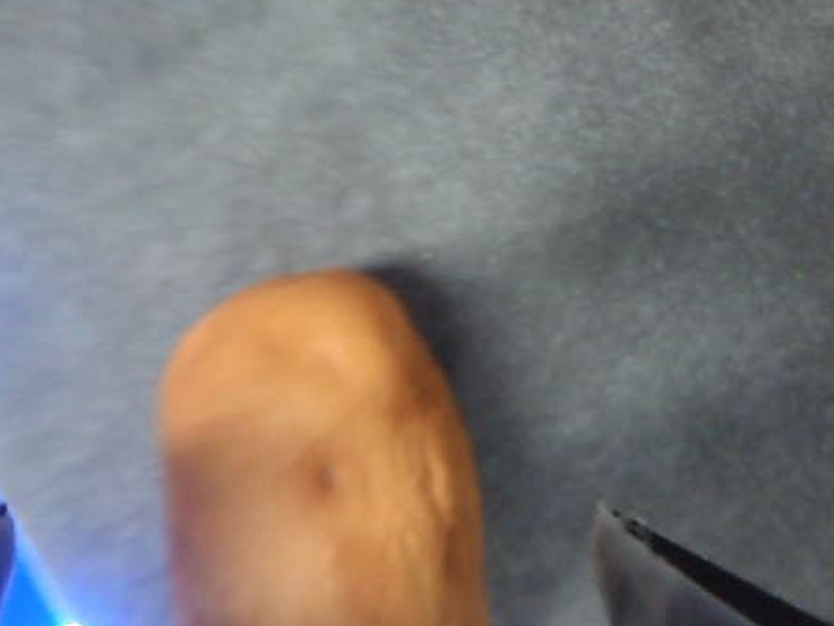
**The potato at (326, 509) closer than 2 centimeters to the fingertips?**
Yes

